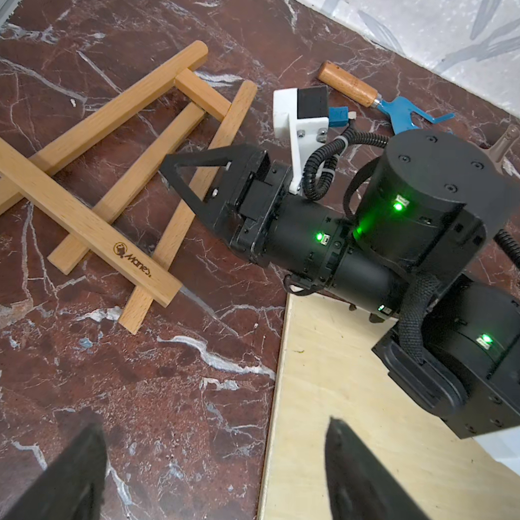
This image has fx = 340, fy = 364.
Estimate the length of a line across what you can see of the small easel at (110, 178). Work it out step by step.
True size ~ 26.4 cm
Opposite edges: (48, 257), (206, 57)
Size in pixels = sqrt((206 - 48)**2 + (257 - 57)**2) = 255 px
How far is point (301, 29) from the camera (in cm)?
46.5
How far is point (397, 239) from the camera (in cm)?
19.5
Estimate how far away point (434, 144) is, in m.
0.193
